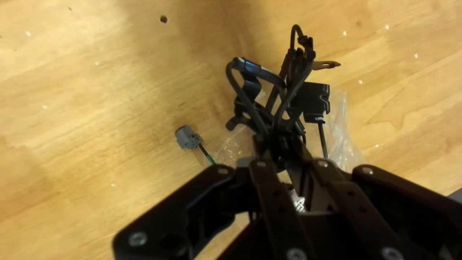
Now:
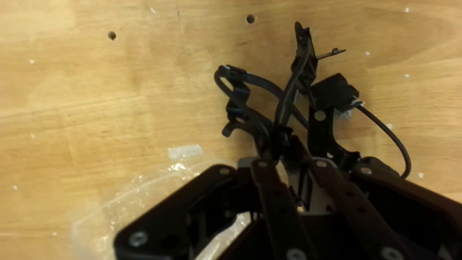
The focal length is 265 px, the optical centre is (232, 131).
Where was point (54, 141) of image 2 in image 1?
[139, 129]
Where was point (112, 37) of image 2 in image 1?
[164, 20]
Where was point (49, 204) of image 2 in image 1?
[151, 188]
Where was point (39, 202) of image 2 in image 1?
[141, 190]
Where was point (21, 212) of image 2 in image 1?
[126, 206]
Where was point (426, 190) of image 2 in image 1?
on the gripper
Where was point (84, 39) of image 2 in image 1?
[139, 29]
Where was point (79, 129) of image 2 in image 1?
[158, 109]
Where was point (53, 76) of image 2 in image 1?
[120, 70]
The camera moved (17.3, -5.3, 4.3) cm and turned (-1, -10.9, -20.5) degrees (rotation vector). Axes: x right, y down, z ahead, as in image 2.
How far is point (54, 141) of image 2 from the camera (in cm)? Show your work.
Match in image 1: (139, 129)
Lens distortion: small
Without the rotation = (139, 129) rotated by (1, 10.9, 20.5) degrees = (199, 102)
Disparity in x = 199 - 54 = 145 px
Pixels from centre = 199 - 232 = -33 px
Depth = (focal length * move right - pixels from centre * move ahead) / disparity = (265 * 17.3 - (-33) * 4.3) / 145 = (4584.5 - (-141.9)) / 145 = 4726.4 / 145 = 32.6 cm
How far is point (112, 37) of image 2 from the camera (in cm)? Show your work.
Match in image 1: (164, 20)
Lens distortion: small
Without the rotation = (164, 20) rotated by (1, 10.9, 20.5) degrees = (258, 9)
Disparity in x = 258 - 112 = 146 px
Pixels from centre = 258 - 232 = 26 px
Depth = (focal length * move right - pixels from centre * move ahead) / disparity = (265 * 17.3 - 26 * 4.3) / 146 = (4584.5 - 111.8) / 146 = 4472.7 / 146 = 30.6 cm
